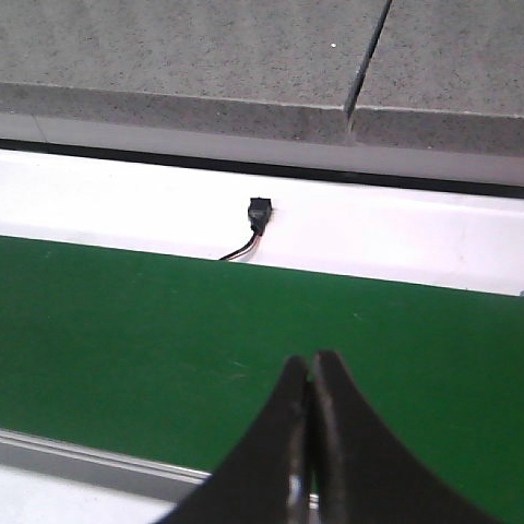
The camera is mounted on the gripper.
**If the gripper were to line up with the green conveyor belt at pixel (149, 355), would it shift left or right?**
left

**Along the gripper's forward direction, how far do the fingertips have left to the green conveyor belt at pixel (149, 355)? (in metres)**
0.204

